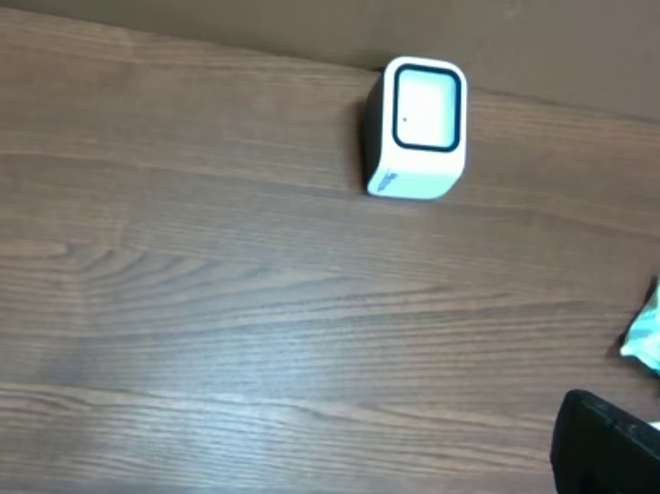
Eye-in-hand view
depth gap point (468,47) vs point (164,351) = 158 millimetres
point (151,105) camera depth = 534 millimetres
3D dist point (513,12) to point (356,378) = 401 millimetres
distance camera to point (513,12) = 573 millimetres
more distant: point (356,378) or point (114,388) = Point (356,378)
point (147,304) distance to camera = 467 millimetres
